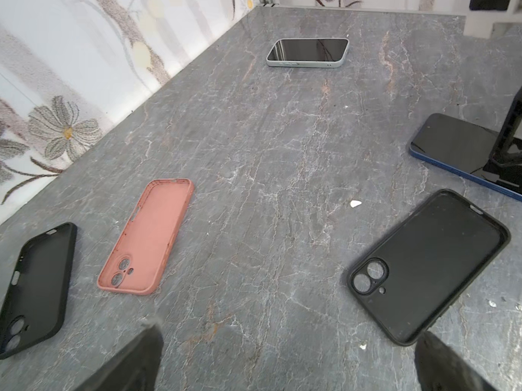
<question>Would pulling the pale phone case at pixel (131, 274) to the left bring it closer to the centre of the photo?</question>
<answer>no</answer>
<question>Scanning this image right to left, as in Arabic, would you reach the black phone case at pixel (30, 321) after or before the centre?</question>
<answer>after</answer>
